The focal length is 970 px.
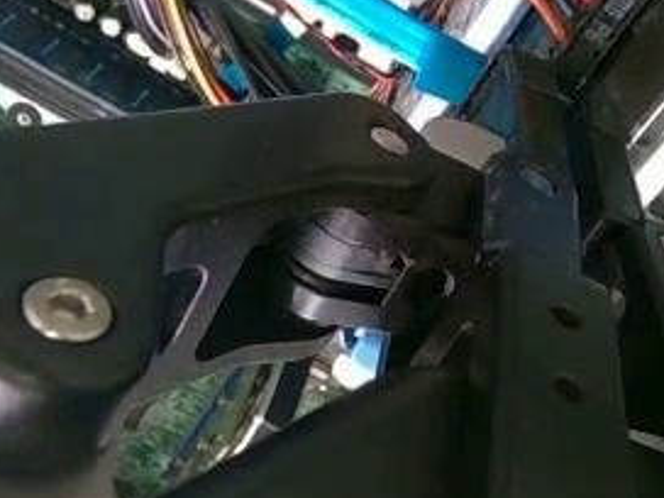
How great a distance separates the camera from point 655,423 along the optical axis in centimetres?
9.8

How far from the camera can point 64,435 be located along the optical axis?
0.238 feet

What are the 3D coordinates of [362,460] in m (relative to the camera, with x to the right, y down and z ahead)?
(0.003, 0.016, 0.076)

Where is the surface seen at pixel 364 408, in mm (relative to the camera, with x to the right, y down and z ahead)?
(3, 13, 81)

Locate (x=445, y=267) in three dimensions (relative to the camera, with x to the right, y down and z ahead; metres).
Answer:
(0.013, 0.002, 0.110)

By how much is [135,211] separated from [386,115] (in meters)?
0.04

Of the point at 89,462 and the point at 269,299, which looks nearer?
the point at 89,462

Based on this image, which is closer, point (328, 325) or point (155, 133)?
point (155, 133)

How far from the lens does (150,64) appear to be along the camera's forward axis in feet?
1.05

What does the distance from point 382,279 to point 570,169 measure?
0.04m

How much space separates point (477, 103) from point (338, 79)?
158 mm

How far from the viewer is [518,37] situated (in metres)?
0.17

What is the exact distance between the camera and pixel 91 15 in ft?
1.04

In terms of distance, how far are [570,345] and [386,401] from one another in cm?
1.8

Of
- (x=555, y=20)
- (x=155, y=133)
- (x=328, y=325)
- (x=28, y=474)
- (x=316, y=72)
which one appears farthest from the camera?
(x=316, y=72)

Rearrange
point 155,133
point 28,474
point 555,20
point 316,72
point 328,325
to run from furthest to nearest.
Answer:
1. point 316,72
2. point 555,20
3. point 328,325
4. point 155,133
5. point 28,474

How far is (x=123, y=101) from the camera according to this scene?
1.022ft

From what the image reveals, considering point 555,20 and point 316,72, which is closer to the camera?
point 555,20

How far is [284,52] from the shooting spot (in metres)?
0.28

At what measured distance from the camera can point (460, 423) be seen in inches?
3.21

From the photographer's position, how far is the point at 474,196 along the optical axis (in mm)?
117
